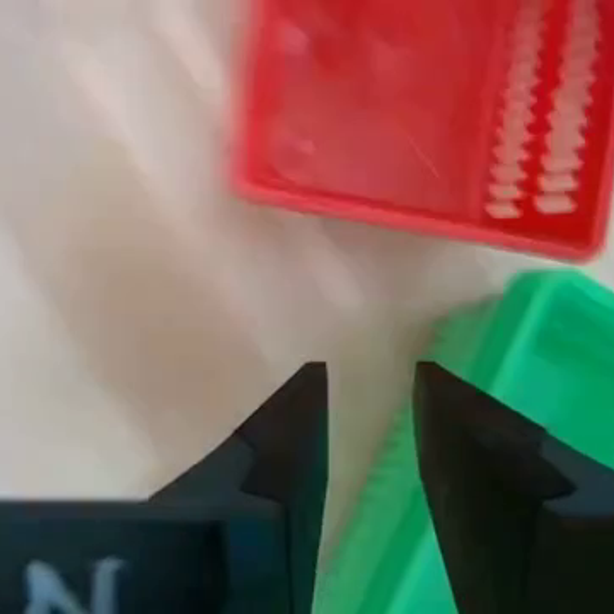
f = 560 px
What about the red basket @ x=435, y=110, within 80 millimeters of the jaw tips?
No.

